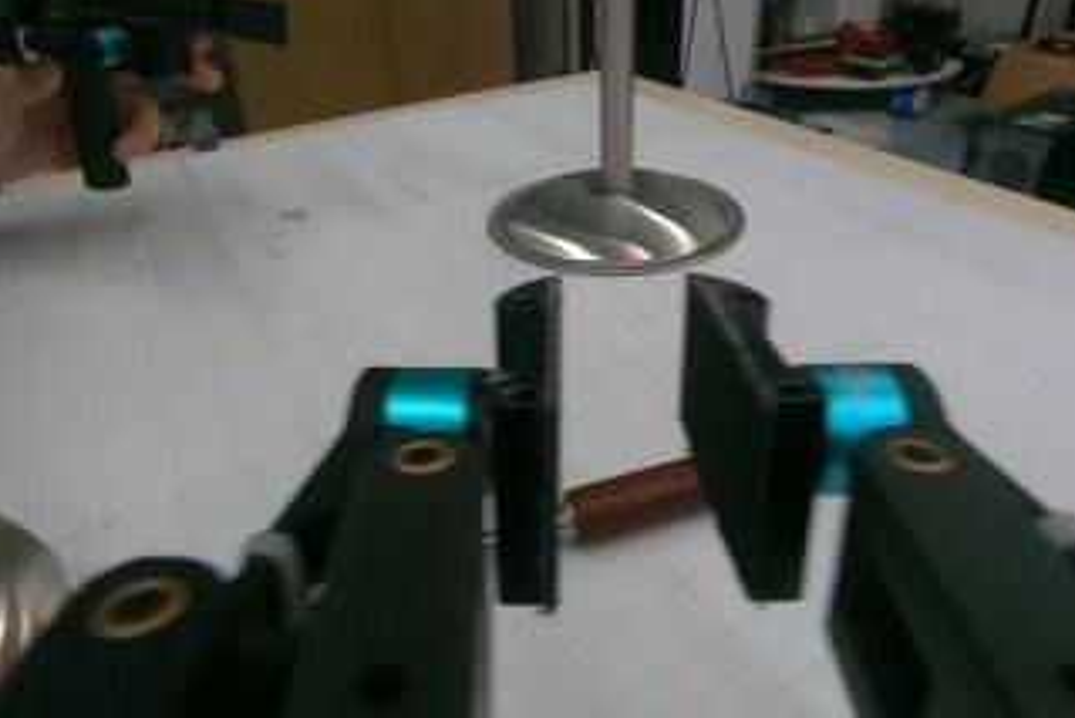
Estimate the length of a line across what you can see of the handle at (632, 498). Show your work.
Real size: about 1.5 cm
Opposite edges: (626, 476), (641, 528)
Size in pixels = sqrt((641 - 626)^2 + (528 - 476)^2) = 54 px
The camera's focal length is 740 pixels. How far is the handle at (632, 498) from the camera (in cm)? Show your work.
Depth = focal length * real size / size in pixels = 740 * 1.5 / 54 = 20.6 cm
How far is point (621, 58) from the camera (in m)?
0.384
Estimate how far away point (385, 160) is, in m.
0.545
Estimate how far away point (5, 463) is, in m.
0.265
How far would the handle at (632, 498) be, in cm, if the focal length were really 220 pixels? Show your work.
Depth = focal length * real size / size in pixels = 220 * 1.5 / 54 = 6.1 cm
